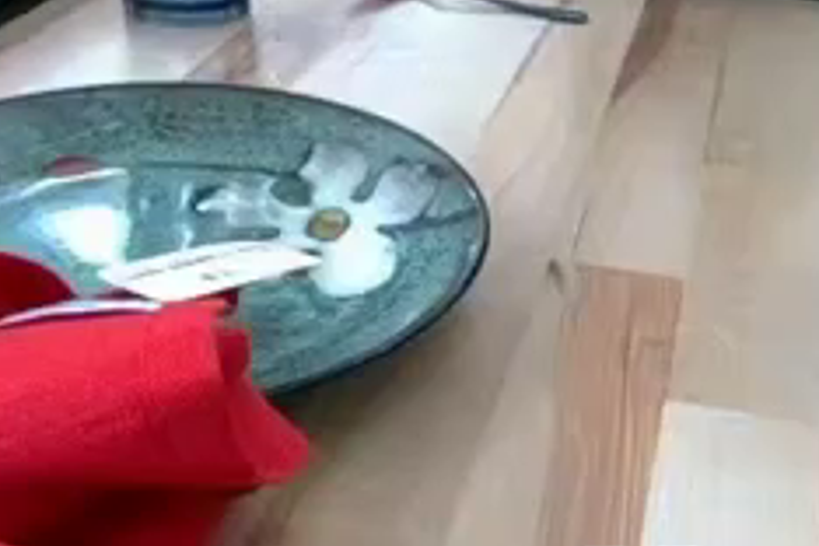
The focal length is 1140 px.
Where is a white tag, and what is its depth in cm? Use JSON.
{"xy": [201, 271], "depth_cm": 32.9}
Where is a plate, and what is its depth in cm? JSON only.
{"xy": [99, 176], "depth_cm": 36.9}
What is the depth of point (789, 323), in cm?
35.0
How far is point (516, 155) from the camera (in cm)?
44.1
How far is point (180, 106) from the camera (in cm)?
40.7
